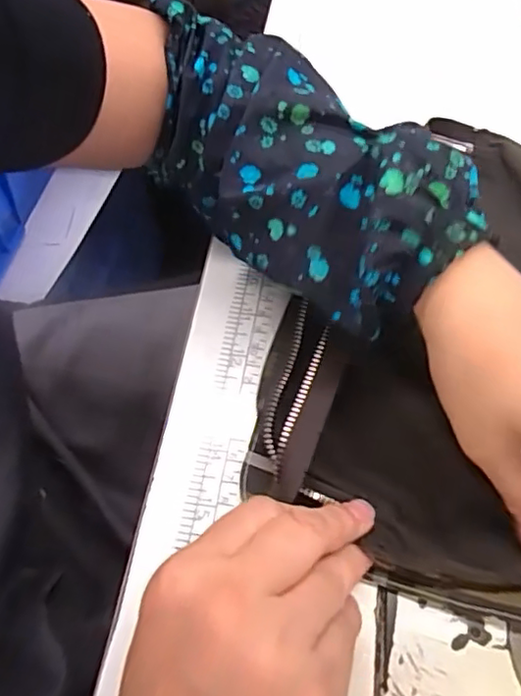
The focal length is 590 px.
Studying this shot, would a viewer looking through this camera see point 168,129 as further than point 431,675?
Yes

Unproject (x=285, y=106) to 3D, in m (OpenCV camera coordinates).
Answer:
(0.013, -0.123, 0.282)

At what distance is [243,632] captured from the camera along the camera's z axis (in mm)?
201

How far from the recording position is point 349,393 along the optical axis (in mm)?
298

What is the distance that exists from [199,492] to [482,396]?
0.464 feet

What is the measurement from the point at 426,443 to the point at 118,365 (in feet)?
0.944

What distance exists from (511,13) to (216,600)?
525 mm

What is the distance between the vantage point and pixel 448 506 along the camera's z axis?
276 millimetres

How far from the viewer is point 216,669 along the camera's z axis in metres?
0.202

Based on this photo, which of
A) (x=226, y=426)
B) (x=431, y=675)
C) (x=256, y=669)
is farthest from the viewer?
(x=226, y=426)

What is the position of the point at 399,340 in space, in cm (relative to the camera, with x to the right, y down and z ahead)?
(7.1, -0.6, 29.3)

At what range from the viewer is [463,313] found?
0.780ft

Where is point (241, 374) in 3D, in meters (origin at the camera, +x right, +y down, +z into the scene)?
(-0.007, 0.010, 0.324)

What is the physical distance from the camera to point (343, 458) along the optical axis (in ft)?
0.957

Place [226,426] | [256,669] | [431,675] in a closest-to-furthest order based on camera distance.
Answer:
[256,669] < [431,675] < [226,426]

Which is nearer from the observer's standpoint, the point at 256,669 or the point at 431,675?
the point at 256,669

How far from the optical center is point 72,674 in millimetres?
462

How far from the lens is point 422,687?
26.0 centimetres

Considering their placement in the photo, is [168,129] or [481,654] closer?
[481,654]

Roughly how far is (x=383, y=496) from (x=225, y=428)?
84 mm

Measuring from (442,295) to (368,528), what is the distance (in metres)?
0.109

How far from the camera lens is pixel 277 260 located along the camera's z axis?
28.2 centimetres

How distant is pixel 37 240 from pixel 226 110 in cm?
57.4
